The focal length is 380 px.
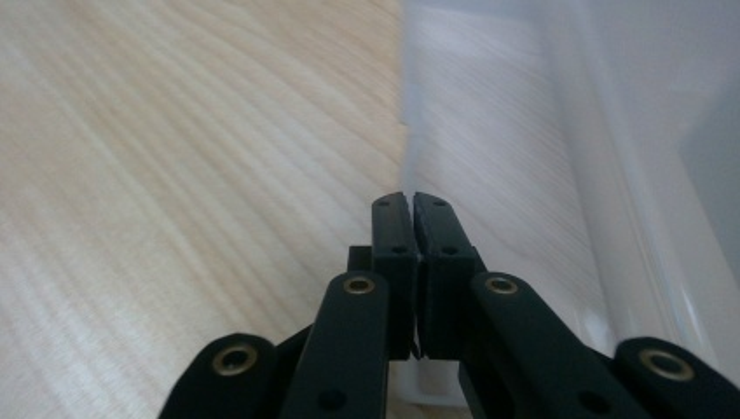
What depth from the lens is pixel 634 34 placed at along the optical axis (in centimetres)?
19.5

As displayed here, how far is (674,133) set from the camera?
0.166 metres

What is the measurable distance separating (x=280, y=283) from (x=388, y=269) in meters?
0.047

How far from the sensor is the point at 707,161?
0.531ft

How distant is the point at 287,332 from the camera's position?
0.104m

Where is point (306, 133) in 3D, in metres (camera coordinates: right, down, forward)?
(-0.023, -0.027, 0.136)

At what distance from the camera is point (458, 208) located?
0.130 meters

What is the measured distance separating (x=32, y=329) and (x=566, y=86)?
20.7 cm

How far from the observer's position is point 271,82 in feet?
0.477

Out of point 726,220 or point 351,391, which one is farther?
point 726,220

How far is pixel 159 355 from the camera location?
9.7 cm

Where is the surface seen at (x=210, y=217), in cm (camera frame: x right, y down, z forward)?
(-4.9, 0.3, 11.7)

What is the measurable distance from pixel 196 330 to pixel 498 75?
0.493ft

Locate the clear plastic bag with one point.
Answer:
(524, 131)

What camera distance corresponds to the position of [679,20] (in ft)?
0.682

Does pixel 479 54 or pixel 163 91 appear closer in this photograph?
pixel 163 91

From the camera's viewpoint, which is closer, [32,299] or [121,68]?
[32,299]

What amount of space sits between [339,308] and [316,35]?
0.133m
